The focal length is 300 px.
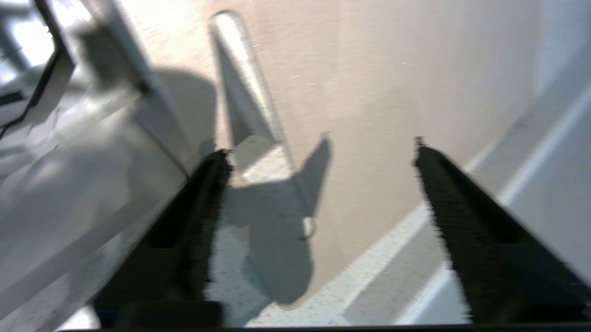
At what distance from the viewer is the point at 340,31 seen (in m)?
0.179

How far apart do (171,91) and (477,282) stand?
14.1cm

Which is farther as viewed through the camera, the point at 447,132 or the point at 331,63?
the point at 447,132

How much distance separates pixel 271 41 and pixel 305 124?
5.2 cm

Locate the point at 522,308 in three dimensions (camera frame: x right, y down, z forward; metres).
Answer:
(0.047, 0.029, 0.062)

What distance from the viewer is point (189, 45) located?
0.141 m

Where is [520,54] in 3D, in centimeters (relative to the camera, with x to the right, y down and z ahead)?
(21.4, -11.0, 28.6)

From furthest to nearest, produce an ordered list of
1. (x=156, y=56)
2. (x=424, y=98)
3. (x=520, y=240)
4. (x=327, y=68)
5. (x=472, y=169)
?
(x=472, y=169) → (x=424, y=98) → (x=327, y=68) → (x=156, y=56) → (x=520, y=240)

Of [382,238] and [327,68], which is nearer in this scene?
[327,68]

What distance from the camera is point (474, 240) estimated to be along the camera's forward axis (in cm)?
8.0

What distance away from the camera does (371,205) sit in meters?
0.241

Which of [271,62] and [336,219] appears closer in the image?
[271,62]

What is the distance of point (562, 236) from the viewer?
255 millimetres

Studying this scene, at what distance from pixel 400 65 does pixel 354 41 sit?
45mm

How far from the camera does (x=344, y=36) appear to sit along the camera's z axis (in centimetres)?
18.2

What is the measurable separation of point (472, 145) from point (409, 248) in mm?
118

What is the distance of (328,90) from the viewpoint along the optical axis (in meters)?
0.188

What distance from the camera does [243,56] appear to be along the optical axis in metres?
0.156

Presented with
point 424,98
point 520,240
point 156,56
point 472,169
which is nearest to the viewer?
point 520,240

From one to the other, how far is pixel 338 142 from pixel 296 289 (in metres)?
0.115

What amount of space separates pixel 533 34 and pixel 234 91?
305 mm

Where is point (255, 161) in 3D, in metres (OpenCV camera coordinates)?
(-0.025, -0.004, 0.178)

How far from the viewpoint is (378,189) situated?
0.785 ft
